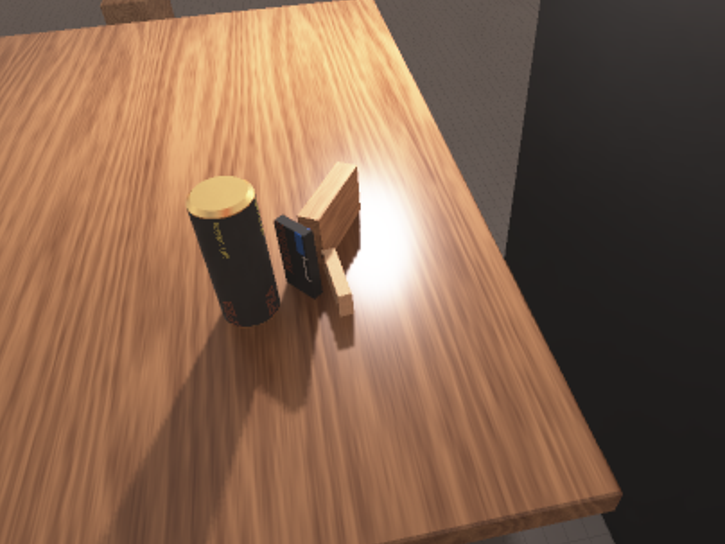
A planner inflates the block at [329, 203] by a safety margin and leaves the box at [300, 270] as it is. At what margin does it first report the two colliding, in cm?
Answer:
2.3 cm
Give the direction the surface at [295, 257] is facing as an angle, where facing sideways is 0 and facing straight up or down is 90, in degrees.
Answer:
0°
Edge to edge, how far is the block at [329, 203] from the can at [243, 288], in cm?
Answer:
5.0 cm
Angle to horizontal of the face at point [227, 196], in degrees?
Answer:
1°
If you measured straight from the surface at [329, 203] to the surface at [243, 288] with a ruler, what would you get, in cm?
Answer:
12.4 cm
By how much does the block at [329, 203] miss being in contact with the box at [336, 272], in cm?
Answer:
0.6 cm
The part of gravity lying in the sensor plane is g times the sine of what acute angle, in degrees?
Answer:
46°
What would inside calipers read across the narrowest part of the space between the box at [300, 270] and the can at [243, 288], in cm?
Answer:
1.7 cm
